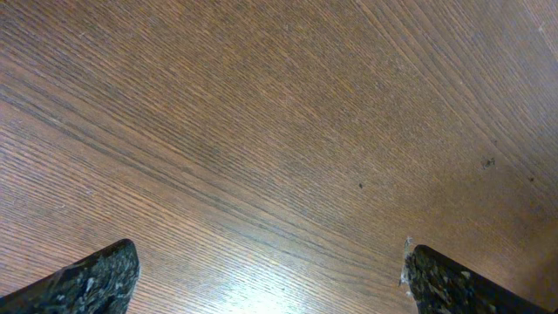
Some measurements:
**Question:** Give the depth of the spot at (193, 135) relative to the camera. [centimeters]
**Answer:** 17.1 cm

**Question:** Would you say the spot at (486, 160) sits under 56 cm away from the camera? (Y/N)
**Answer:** Y

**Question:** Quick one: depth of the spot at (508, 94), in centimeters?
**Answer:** 25.0 cm

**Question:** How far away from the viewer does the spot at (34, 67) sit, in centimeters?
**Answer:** 14.0 cm

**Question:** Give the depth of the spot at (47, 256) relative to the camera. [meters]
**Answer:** 0.158 m

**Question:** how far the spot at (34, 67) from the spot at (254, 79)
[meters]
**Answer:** 0.113 m

